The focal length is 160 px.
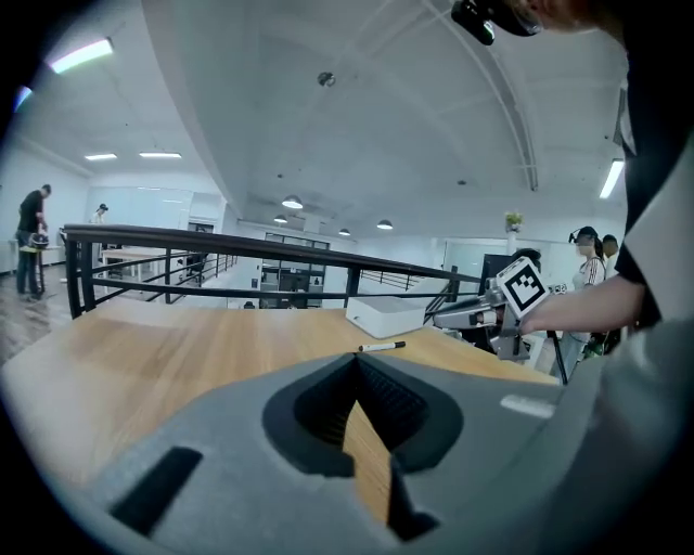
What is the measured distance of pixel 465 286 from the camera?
4.99 metres

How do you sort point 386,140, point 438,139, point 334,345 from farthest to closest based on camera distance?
point 386,140, point 438,139, point 334,345

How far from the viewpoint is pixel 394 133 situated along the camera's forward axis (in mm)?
2555

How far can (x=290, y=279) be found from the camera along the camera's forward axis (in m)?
7.19

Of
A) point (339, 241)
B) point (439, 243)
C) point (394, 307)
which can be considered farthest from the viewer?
point (339, 241)

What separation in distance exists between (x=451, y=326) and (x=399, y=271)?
88.1cm

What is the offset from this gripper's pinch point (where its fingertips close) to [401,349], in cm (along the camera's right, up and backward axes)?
(13.4, -16.9, -32.9)

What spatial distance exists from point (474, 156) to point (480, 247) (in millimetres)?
3429

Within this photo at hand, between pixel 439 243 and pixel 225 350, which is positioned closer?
pixel 225 350

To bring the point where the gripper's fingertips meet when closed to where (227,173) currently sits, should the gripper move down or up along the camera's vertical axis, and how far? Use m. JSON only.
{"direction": "up", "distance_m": 2.033}

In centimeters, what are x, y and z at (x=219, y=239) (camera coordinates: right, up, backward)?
(-53.4, 13.7, -54.3)

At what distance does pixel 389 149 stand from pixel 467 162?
5.803ft

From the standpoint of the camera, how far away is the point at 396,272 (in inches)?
43.60

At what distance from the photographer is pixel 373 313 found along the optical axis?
1.680ft

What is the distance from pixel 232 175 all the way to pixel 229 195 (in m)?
0.64

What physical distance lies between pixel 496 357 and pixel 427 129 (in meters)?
3.58

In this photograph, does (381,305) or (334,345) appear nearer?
(334,345)

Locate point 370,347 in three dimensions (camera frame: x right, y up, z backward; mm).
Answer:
(46, -196, -407)

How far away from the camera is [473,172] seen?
3009 mm

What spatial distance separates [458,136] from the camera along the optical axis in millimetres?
2184

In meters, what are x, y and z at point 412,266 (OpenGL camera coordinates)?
(0.446, 0.053, -1.177)

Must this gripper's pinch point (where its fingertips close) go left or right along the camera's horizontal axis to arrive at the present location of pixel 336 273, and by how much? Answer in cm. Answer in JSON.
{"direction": "left", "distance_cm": 74.8}

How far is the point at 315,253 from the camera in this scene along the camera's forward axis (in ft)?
2.52

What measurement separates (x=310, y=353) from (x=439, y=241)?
21.325ft

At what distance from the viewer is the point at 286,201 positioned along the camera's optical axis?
12.168 ft

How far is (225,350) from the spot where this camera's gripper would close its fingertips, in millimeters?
361

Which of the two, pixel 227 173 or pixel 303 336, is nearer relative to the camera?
pixel 303 336
